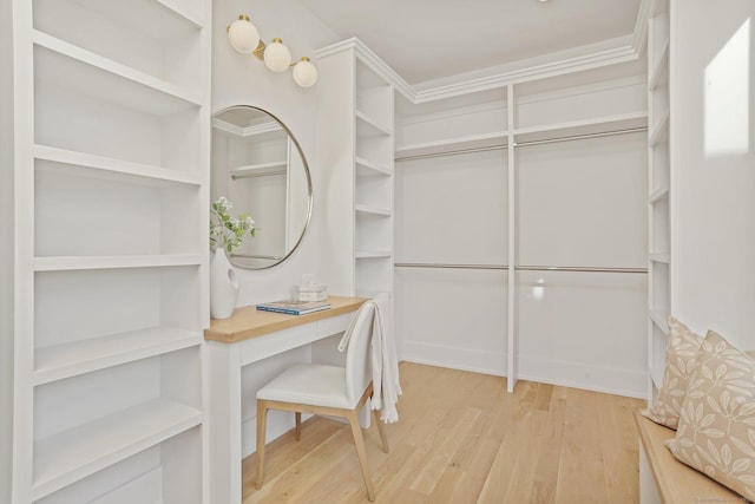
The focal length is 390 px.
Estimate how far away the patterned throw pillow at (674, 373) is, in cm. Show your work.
Endpoints: (686, 326), (657, 424)
True span ~ 32.7 cm
Span in the image = sqrt((686 - 657)**2 + (424 - 326)**2) = 102 px
Distance from the camera = focal length * true span / span in the image = 390 * 32.7 / 102 = 125.0 cm
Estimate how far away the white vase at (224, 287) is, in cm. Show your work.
Endpoints: (223, 248), (223, 319)
True span ~ 30.9 cm
Span in the image = 319 - 248 = 71 px
Distance from the camera = focal length * true span / span in the image = 390 * 30.9 / 71 = 169.7 cm
